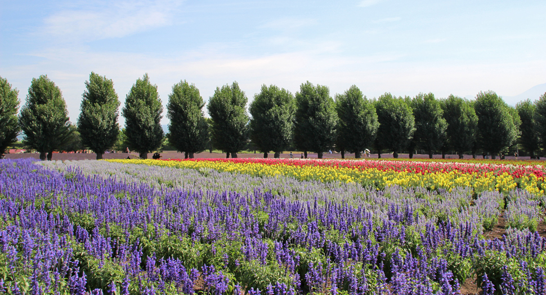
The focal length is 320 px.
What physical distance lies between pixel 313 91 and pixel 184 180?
29649 mm

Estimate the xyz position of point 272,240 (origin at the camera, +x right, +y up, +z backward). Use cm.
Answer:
(-1, -160, -552)

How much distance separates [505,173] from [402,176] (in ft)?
13.3

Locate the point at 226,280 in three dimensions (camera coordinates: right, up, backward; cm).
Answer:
(-54, -155, -370)

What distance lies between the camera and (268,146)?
3859cm

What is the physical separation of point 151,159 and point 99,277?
24.3 meters

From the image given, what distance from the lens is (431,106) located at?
41.4 metres

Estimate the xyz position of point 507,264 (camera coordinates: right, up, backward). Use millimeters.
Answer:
(2966, -1474, -4023)

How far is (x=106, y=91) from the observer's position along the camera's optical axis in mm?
37625

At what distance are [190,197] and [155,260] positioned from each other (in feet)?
10.4

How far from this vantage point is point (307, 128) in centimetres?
3841

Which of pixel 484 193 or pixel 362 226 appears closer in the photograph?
pixel 362 226

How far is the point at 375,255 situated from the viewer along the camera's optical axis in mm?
4301

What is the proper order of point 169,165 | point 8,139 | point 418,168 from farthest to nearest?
1. point 8,139
2. point 169,165
3. point 418,168

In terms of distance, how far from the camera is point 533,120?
43750mm

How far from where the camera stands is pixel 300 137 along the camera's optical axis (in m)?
40.5

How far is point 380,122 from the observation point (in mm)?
41625

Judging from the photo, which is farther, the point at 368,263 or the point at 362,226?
the point at 362,226

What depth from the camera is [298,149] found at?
41.1 meters

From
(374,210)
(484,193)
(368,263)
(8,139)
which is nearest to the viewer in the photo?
(368,263)

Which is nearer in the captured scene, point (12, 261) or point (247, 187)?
point (12, 261)

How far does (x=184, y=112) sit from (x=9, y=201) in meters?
32.5

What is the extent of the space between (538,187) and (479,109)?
130ft
